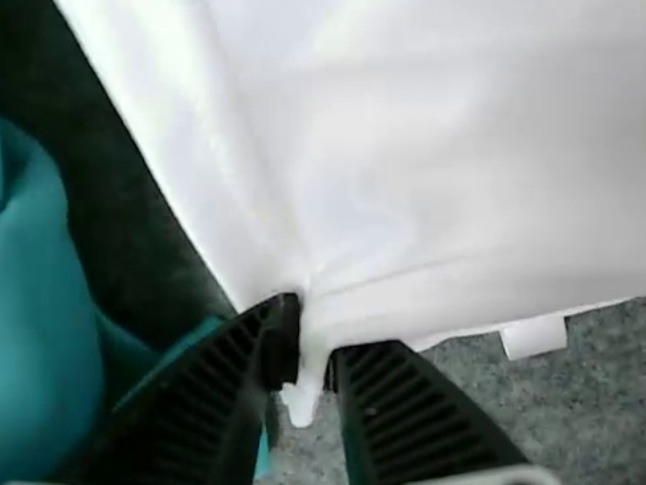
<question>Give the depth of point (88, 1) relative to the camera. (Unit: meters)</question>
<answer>Approximately 0.107 m</answer>
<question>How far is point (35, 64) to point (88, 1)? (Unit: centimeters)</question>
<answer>Approximately 1.8 cm</answer>
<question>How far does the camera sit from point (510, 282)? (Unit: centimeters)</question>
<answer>Approximately 13.5 cm</answer>
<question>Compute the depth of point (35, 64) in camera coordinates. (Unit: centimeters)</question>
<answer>Approximately 11.5 cm</answer>
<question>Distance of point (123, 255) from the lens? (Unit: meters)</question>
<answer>Approximately 0.135 m</answer>
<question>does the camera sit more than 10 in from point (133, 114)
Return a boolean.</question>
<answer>False</answer>
